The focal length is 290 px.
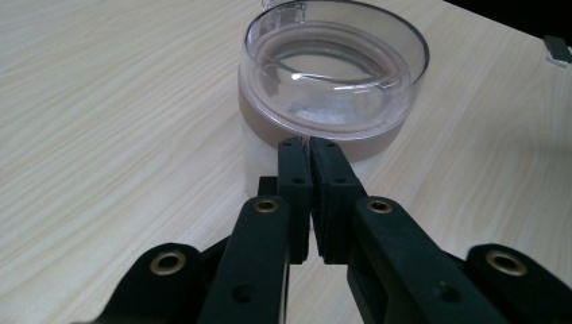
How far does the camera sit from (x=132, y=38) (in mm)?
283

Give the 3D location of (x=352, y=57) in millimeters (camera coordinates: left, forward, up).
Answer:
(-35, 150, 54)

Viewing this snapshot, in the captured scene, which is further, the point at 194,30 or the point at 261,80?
the point at 194,30

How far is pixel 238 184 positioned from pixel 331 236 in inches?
5.01

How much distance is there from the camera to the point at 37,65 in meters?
0.252

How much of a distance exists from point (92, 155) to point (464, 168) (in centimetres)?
27.5

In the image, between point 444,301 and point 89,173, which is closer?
point 444,301

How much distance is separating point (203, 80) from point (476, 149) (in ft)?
0.778

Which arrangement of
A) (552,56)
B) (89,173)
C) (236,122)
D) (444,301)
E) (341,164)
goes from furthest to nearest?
(552,56)
(236,122)
(89,173)
(341,164)
(444,301)

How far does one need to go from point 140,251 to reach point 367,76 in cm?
16.0

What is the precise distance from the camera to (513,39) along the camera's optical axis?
337 mm

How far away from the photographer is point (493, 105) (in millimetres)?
268

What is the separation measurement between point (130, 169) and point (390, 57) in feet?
0.582

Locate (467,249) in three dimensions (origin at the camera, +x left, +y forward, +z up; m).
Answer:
(-0.117, 0.186, -0.056)

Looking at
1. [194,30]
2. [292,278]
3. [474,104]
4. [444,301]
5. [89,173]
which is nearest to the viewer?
[444,301]

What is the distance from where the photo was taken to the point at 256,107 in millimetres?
116

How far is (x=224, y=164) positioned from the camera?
0.209 metres

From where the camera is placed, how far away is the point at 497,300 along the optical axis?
5.1 centimetres

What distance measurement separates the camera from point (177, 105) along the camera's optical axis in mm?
237

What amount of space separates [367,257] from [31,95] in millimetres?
286

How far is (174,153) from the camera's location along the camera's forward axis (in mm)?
211

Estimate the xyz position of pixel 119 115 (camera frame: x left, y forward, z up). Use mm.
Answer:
(129, 227, 36)

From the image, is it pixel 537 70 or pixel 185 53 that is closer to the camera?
pixel 185 53
